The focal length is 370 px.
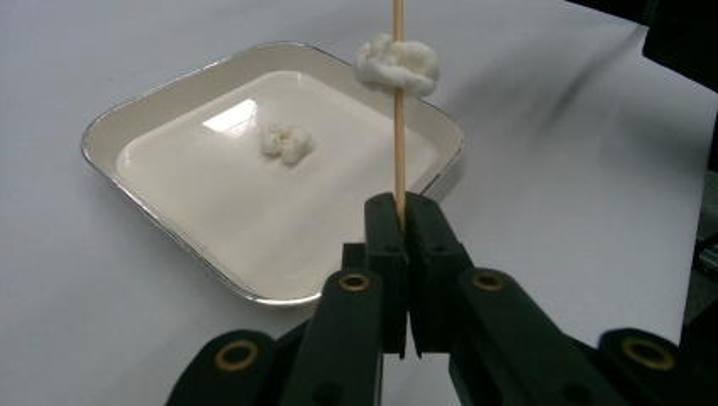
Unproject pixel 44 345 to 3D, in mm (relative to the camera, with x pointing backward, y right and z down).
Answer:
(-129, -111, 50)

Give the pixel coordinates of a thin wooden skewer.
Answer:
(398, 153)

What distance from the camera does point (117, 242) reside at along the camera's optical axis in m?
0.16

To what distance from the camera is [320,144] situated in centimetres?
20.8

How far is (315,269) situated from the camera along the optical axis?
0.16 meters

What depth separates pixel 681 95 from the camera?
29.4 centimetres

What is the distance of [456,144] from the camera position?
0.20 meters

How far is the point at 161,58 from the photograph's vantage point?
0.25 m

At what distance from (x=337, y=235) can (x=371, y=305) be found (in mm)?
108

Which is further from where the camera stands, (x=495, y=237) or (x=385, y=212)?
(x=495, y=237)

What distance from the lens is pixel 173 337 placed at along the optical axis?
135mm

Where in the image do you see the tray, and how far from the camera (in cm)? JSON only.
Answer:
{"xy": [231, 207], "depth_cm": 17.4}

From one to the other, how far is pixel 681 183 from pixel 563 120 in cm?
7.8

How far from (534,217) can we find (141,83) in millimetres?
247

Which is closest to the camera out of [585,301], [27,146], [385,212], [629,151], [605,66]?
[385,212]

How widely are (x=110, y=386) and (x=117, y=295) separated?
3.5 centimetres

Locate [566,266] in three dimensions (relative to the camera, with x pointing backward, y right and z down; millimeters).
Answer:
(-175, 99, 30)

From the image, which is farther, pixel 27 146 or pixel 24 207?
pixel 27 146

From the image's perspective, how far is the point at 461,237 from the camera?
17.9cm
